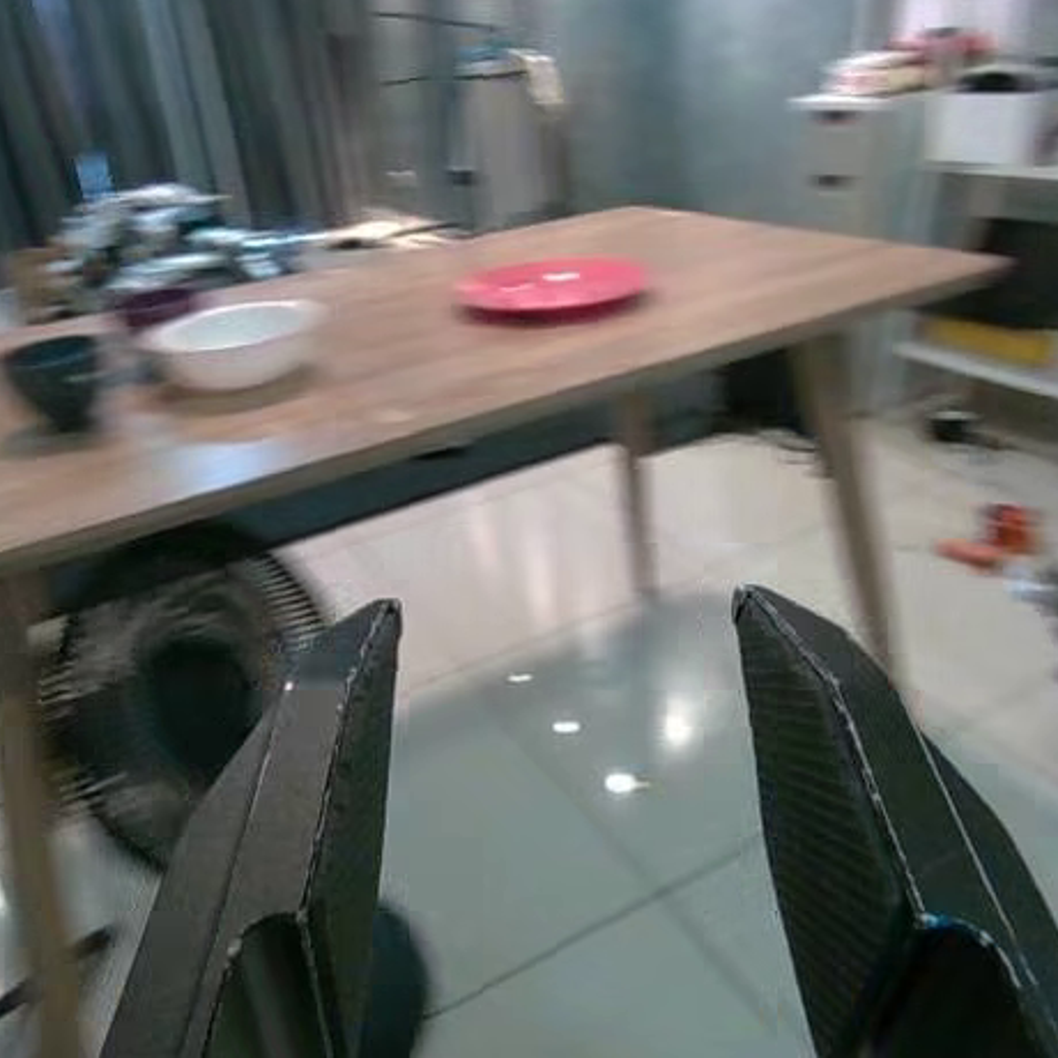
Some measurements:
Would the white bowl at <231, 339> sit on the left once the photo is rotated through 180 degrees?
no

Say the dark cup is blown rightward. Does it drift toward the middle or the edge of the image?
the middle

